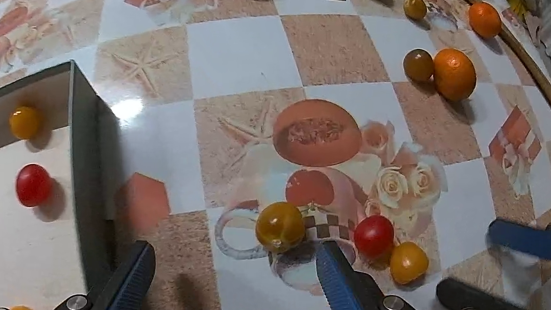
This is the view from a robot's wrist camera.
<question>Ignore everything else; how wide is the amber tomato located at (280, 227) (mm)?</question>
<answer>About 23 millimetres.</answer>
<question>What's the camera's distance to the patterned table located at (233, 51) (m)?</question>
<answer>About 0.175 metres.</answer>
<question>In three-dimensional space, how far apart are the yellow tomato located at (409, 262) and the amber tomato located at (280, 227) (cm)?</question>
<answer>About 7.2 centimetres.</answer>
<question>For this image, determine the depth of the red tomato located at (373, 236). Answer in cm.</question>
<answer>About 12.6 centimetres.</answer>
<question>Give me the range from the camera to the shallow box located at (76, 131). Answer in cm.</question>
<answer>About 12.4 centimetres.</answer>
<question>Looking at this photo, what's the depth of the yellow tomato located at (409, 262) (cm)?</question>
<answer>About 12.3 centimetres.</answer>
